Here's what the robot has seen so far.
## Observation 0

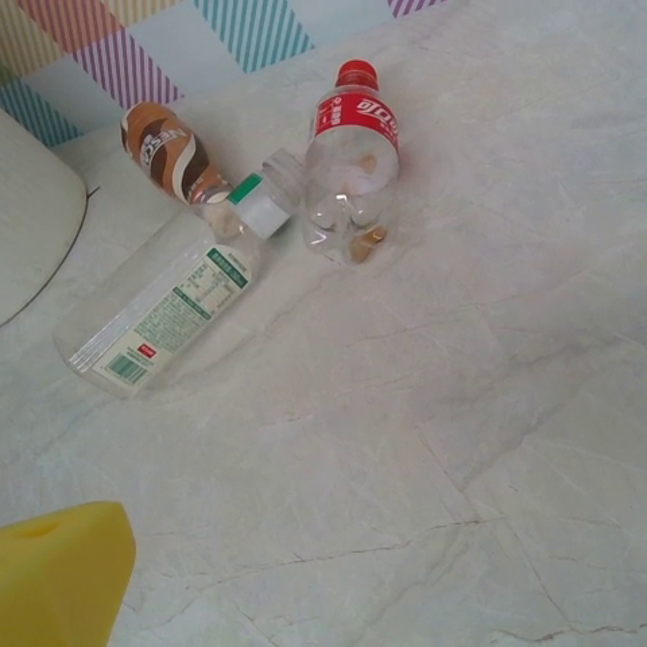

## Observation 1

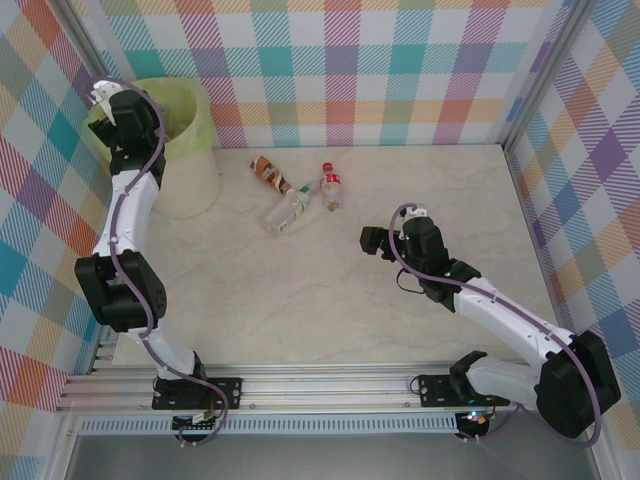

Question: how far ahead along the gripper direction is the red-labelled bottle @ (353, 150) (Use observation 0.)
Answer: Close to 27.1 cm.

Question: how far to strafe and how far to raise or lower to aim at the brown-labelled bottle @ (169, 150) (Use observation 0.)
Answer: 17.7 cm left and 1.2 cm up in the gripper's frame.

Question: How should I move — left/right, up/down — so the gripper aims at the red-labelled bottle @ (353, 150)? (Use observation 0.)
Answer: 2.2 cm left and 2.5 cm up in the gripper's frame.

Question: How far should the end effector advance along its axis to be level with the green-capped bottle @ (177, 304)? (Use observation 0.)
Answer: The green-capped bottle @ (177, 304) is 24.7 cm ahead.

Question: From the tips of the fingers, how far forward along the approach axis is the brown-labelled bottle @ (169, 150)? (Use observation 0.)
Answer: Roughly 37.5 cm ahead of the tips.

